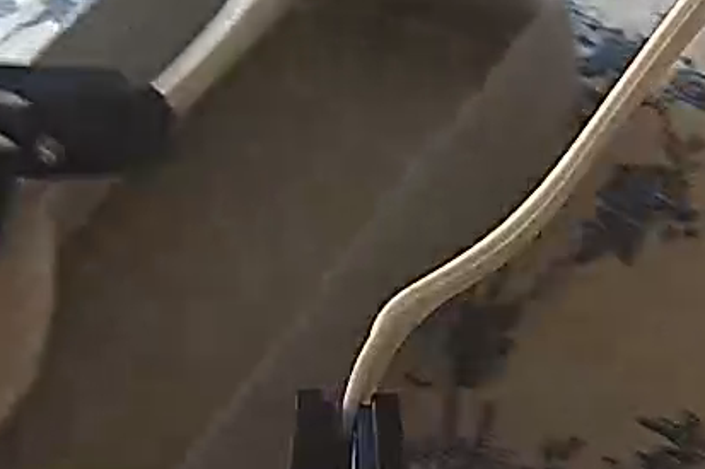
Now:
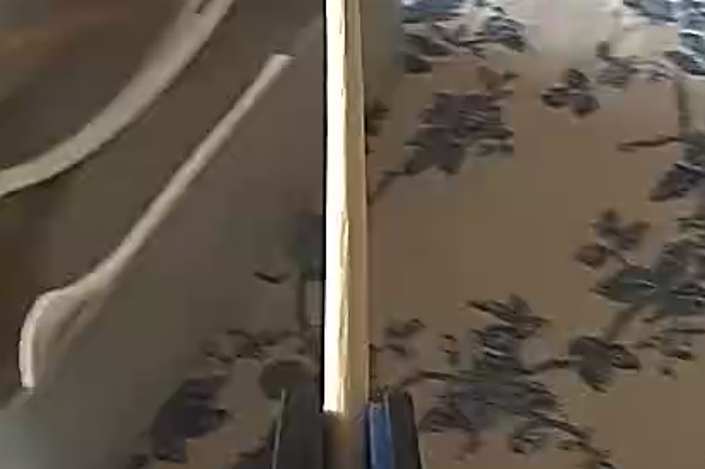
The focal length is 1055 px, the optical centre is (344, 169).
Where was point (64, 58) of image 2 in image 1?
[208, 113]
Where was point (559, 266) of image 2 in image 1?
out of view
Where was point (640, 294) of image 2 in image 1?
out of view
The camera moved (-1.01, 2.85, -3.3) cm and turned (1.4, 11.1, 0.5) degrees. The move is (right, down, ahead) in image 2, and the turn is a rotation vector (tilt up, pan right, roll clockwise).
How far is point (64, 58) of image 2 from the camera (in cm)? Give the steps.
In image 1: (208, 113)
Lens distortion: too large to triangulate
Depth ≈ 34.6 cm
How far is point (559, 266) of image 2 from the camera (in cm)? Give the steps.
In image 1: out of view, so can't triangulate
Depth ≈ 27.4 cm
